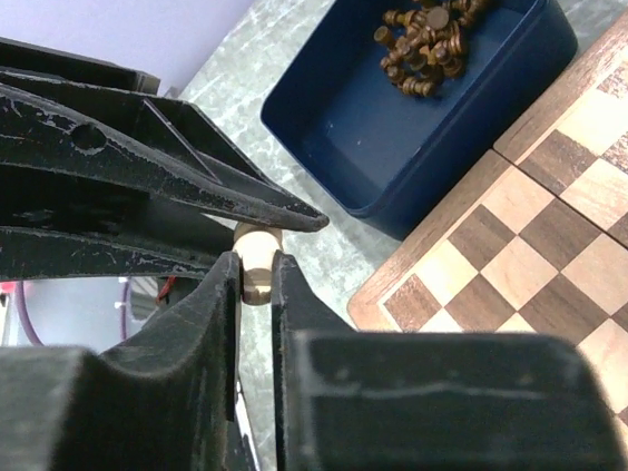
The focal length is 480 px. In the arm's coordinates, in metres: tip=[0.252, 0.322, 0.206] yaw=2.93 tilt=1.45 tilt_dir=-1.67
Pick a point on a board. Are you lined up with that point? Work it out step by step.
Board: pixel (578, 245)
Spot straight below the gripper: (491, 358)
Error right in the picture ≈ 0.056 m
Error up in the picture ≈ 0.047 m
Picture right, in the arm's axes = (cos(yaw), sin(yaw)) = (cos(2.93), sin(2.93)) = (-0.978, 0.210)
Picture up, in the arm's axes = (-sin(yaw), cos(yaw)) = (-0.210, -0.978)
Move = error right · picture right + error up · picture up = 0.056 · (-0.978, 0.210) + 0.047 · (-0.210, -0.978) = (-0.065, -0.034) m
Target = tip + move = (0.252, 0.322) + (-0.065, -0.034) = (0.187, 0.288) m
Length of the move = √((-0.065)² + (-0.034)²) = 0.073 m
Lined up (within 0.02 m)? 0.073 ≥ 0.02, so no
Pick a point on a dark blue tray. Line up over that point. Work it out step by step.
Dark blue tray: pixel (384, 145)
Spot straight below the gripper: (491, 358)
Error right in the picture ≈ -0.058 m
Error up in the picture ≈ 0.183 m
Picture right, in the arm's axes = (cos(yaw), sin(yaw)) = (cos(2.93), sin(2.93)) = (-0.978, 0.210)
Picture up, in the arm's axes = (-sin(yaw), cos(yaw)) = (-0.210, -0.978)
Move = error right · picture right + error up · picture up = -0.058 · (-0.978, 0.210) + 0.183 · (-0.210, -0.978) = (0.018, -0.191) m
Target = tip + move = (0.252, 0.322) + (0.018, -0.191) = (0.270, 0.131) m
Length of the move = √(0.018² + (-0.191)²) = 0.192 m
Lined up before moving (within 0.02 m)? 0.192 ≥ 0.02, so no
